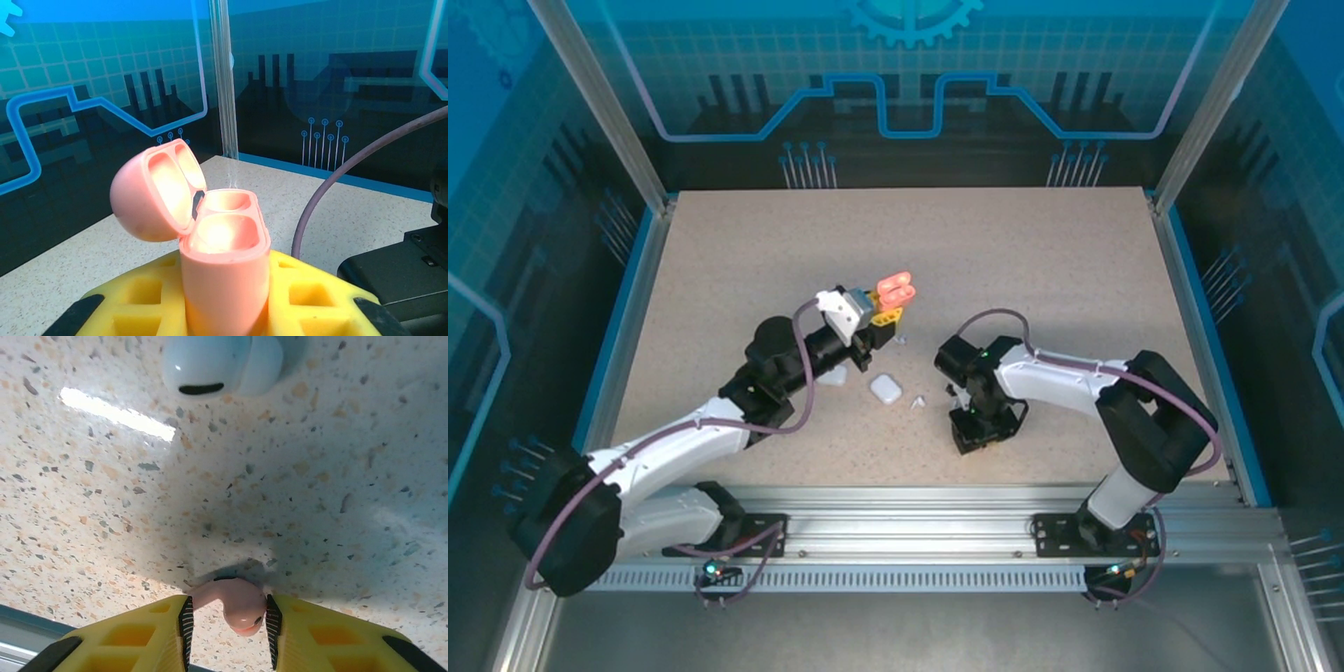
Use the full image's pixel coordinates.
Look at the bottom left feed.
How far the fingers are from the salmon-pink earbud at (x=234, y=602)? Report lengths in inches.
0.2 inches
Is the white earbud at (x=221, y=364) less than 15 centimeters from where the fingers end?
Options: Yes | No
Yes
